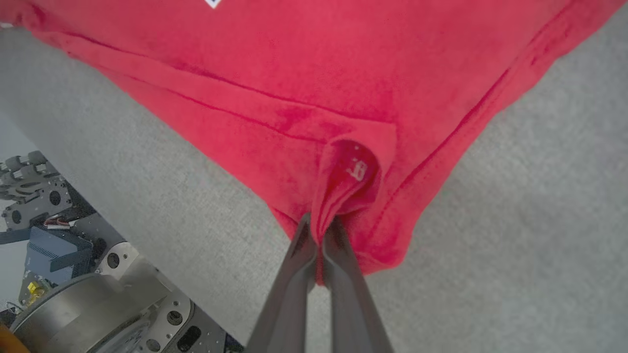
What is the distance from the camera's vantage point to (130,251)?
1.194 ft

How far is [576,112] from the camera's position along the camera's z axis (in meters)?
0.11

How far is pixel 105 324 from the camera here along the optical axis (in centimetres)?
25.5

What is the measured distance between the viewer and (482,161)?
0.375 feet

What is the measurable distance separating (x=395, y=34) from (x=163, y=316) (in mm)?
430

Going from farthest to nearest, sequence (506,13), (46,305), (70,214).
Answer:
(70,214) → (46,305) → (506,13)

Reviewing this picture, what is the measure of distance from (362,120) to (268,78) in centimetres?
5.1

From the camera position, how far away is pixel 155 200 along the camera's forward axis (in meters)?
0.15

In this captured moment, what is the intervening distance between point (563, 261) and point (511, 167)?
0.06 metres

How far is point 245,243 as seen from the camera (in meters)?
0.14

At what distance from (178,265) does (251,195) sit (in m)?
0.08

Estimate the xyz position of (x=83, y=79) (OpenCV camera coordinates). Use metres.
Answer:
(-0.145, -0.061, 0.147)

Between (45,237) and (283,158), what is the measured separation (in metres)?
0.47

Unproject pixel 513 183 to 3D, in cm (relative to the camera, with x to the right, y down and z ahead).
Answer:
(9.7, 0.3, 11.4)

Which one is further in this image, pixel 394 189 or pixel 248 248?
pixel 248 248

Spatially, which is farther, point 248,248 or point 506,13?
point 248,248

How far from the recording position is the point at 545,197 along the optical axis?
11.3cm

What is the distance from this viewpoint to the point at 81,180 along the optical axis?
172 millimetres

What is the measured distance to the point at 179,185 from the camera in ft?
0.48

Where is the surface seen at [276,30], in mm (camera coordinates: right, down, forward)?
(-17, -70, 116)

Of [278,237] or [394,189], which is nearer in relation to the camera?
[394,189]

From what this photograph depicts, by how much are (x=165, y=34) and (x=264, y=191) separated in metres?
0.10

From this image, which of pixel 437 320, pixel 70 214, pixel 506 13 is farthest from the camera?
pixel 70 214
